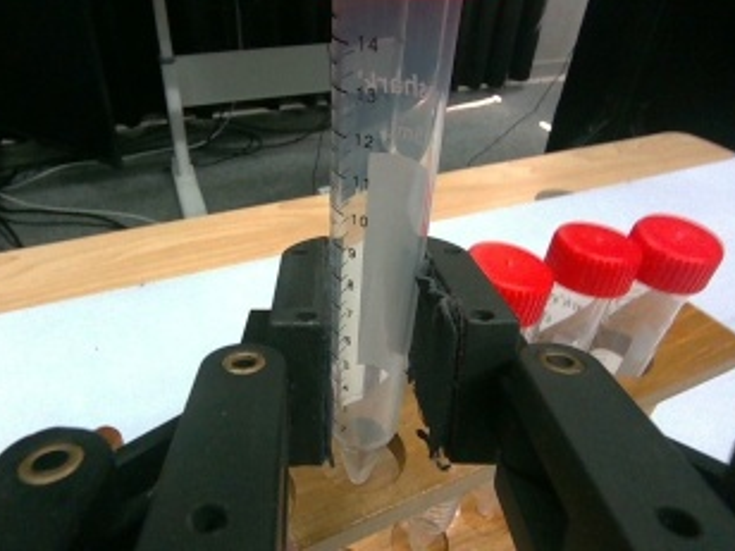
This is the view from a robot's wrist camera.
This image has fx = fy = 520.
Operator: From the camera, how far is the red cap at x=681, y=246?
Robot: Around 127 millimeters.
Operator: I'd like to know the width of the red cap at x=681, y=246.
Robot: The red cap at x=681, y=246: about 18 millimeters.
